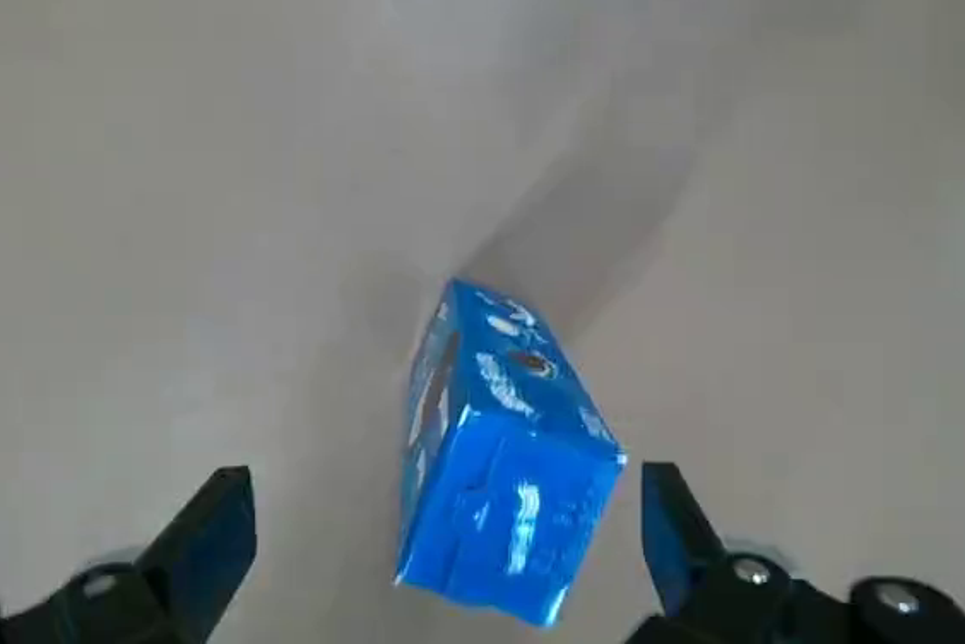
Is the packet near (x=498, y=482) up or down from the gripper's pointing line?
The gripper should go down.
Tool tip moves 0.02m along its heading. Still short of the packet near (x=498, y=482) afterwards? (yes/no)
yes
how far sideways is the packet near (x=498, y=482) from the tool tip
Probably 11mm to the right.
